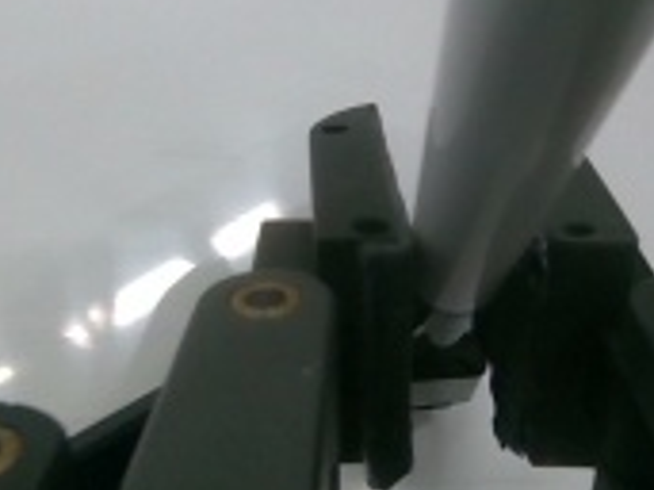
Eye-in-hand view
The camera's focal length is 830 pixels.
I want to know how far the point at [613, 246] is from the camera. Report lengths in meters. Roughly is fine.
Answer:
roughly 0.08 m
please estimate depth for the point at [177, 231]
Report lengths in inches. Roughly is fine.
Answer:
roughly 5 in
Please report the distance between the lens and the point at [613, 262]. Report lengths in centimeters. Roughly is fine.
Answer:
roughly 8 cm
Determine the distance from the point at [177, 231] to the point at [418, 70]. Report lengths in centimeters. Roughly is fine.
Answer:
roughly 6 cm
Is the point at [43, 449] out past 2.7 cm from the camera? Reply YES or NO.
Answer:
YES
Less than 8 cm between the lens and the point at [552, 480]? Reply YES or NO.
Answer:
NO
